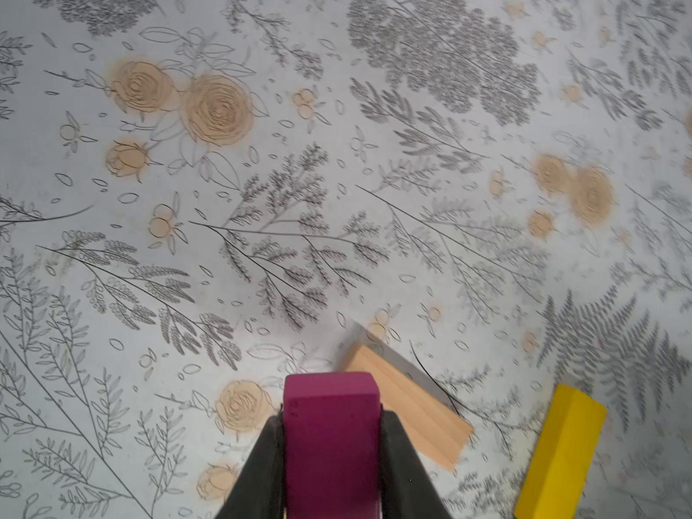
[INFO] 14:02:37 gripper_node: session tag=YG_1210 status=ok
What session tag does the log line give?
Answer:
The session tag in the log line is YG_1210.
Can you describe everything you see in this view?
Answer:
You are looking down at a pale surface printed with leaves and flowers. A magenta block is at your gripper's dark fingers, with a tan wooden-looking block lying just behind it. A yellow block lies off to the right, partly cut off by the bottom edge of the photo.
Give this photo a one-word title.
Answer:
Blocks
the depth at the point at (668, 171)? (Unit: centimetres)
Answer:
26.7
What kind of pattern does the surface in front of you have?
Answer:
The surface is pale with a printed pattern of dark leafy sprigs and tan flowers.
